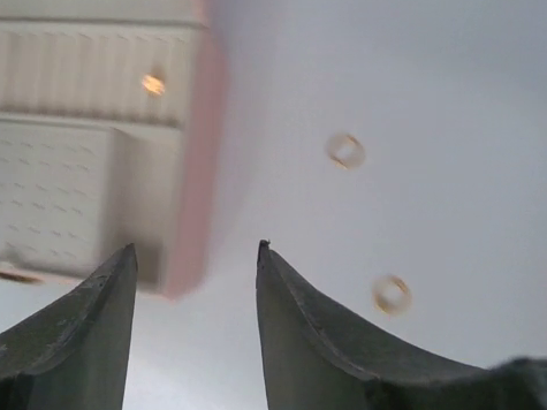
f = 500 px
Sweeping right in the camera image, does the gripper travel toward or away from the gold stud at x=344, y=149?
toward
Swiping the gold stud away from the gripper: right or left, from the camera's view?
right
